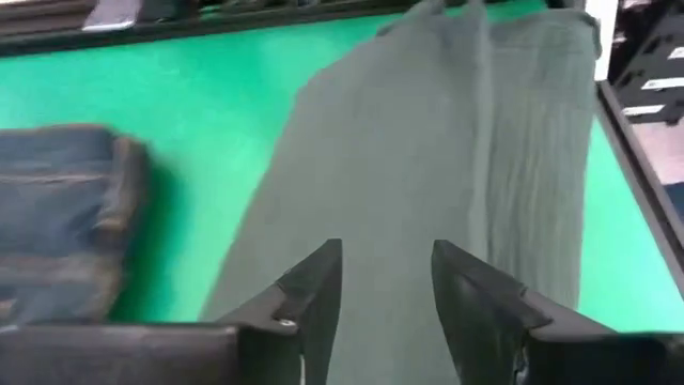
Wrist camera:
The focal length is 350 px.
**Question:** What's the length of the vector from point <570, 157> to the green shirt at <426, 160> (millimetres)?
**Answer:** 88

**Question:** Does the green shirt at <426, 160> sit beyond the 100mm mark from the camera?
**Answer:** Yes

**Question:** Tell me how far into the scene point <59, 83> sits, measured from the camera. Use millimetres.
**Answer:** 336

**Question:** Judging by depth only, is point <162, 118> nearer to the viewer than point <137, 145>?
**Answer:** No

